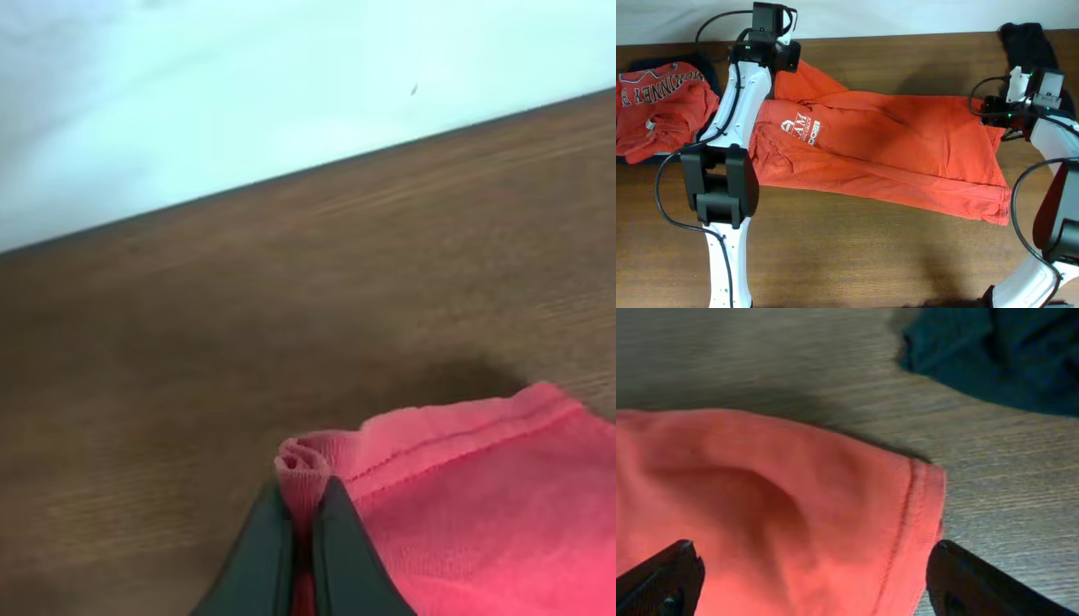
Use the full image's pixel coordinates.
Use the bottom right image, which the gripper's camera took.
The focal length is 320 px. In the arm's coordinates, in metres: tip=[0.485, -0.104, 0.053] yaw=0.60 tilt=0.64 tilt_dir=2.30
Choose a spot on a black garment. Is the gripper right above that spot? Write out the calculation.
Black garment: at (1021, 352)
Where the gripper would land: (823, 581)
Offset right in the image ≈ 0.087 m
Offset up in the image ≈ 0.098 m
Image right, in the arm's axes = (cos(yaw), sin(yaw)) = (cos(0.60), sin(0.60)) = (0.825, 0.565)
Image up, in the arm's axes = (-sin(yaw), cos(yaw)) = (-0.565, 0.825)
Move = offset right × image right + offset up × image up = 0.087 × (0.825, 0.565) + 0.098 × (-0.565, 0.825) = (0.016, 0.130) m
New position = tip + move = (0.485, -0.104) + (0.016, 0.130) = (0.501, 0.026) m
Length of the move = √(0.016² + 0.130²) = 0.131 m
Lined up (within 0.02 m)? 0.131 ≥ 0.02, so no
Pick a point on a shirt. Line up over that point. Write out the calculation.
Shirt: at (748, 503)
Where the gripper would land: (823, 581)
Offset right in the image ≈ -0.035 m
Offset up in the image ≈ 0.035 m
Image right, in the arm's axes = (cos(yaw), sin(yaw)) = (cos(0.60), sin(0.60)) = (0.825, 0.565)
Image up, in the arm's axes = (-sin(yaw), cos(yaw)) = (-0.565, 0.825)
Move = offset right × image right + offset up × image up = -0.035 × (0.825, 0.565) + 0.035 × (-0.565, 0.825) = (-0.049, 0.009) m
New position = tip + move = (0.485, -0.104) + (-0.049, 0.009) = (0.436, -0.095) m
Length of the move = √((-0.049)² + 0.009²) = 0.050 m
Lined up before the move (within 0.02 m)? 0.050 ≥ 0.02, so no
